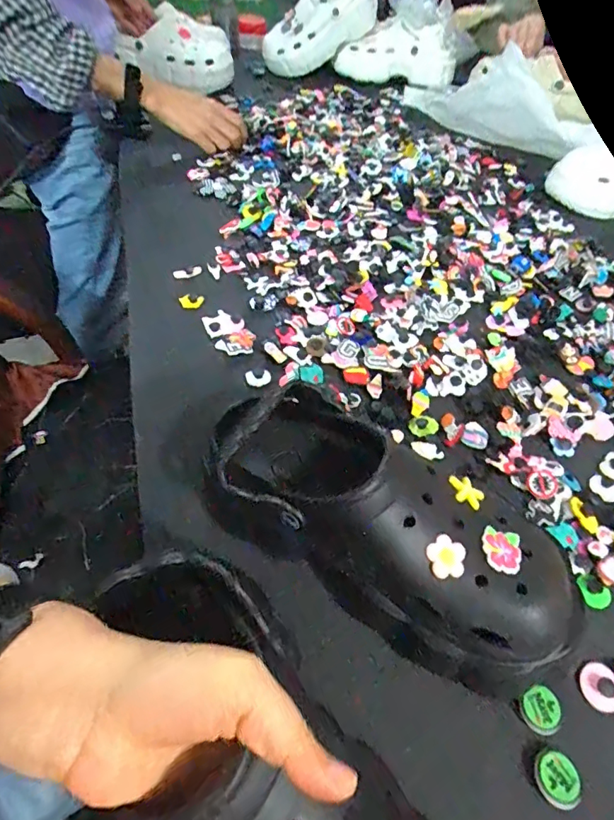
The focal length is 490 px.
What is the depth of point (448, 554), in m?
0.288
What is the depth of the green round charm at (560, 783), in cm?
28.4
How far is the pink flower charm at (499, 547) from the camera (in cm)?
29.7
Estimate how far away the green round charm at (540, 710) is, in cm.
30.6
